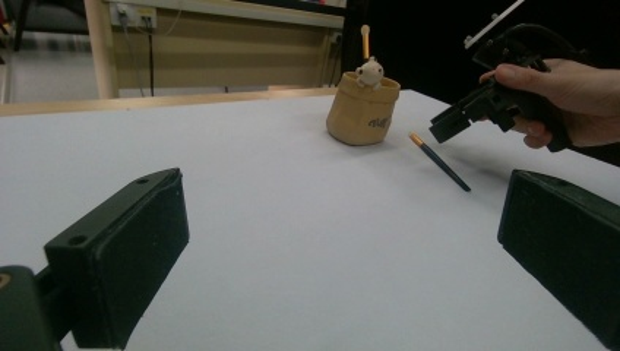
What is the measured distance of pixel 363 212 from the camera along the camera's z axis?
11.04 inches

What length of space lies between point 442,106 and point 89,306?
0.680m

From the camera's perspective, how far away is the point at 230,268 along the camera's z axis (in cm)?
20.4

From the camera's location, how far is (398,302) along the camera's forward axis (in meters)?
0.203

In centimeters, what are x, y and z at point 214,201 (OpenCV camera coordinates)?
(-7.9, 2.1, 26.0)

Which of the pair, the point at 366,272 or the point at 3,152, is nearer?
the point at 366,272

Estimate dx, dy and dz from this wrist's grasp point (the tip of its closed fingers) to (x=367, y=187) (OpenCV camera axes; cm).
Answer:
(4.8, 1.0, 20.8)

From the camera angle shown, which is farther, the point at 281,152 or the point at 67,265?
the point at 281,152

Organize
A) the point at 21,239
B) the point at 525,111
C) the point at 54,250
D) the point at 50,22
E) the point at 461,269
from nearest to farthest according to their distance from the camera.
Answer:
the point at 54,250 < the point at 21,239 < the point at 461,269 < the point at 525,111 < the point at 50,22

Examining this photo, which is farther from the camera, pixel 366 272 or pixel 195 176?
pixel 195 176

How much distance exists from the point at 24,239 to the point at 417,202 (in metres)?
0.304

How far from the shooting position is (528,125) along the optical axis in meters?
0.343

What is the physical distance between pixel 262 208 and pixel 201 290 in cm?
9.0

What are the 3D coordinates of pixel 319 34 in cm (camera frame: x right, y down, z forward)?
(5.5, -82.8, 185.3)

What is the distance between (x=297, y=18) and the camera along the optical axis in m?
1.670

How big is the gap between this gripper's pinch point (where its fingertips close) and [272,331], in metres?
0.107

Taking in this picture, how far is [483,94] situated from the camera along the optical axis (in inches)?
13.15

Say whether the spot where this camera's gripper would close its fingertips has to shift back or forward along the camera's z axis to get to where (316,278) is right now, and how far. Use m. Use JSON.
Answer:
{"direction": "forward", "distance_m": 0.097}

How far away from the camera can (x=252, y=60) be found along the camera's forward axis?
1.713 meters

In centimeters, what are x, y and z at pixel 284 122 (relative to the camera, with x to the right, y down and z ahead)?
(-3.5, -7.4, 43.7)

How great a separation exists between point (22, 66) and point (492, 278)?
10.818 feet

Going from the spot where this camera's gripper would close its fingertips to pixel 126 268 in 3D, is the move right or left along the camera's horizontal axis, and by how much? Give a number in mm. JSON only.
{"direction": "left", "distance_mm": 48}

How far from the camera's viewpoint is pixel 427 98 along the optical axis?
679 mm

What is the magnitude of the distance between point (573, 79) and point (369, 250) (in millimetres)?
258

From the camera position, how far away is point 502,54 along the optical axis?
34.9 cm

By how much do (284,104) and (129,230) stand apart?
448 mm

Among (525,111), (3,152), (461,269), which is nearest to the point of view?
(461,269)
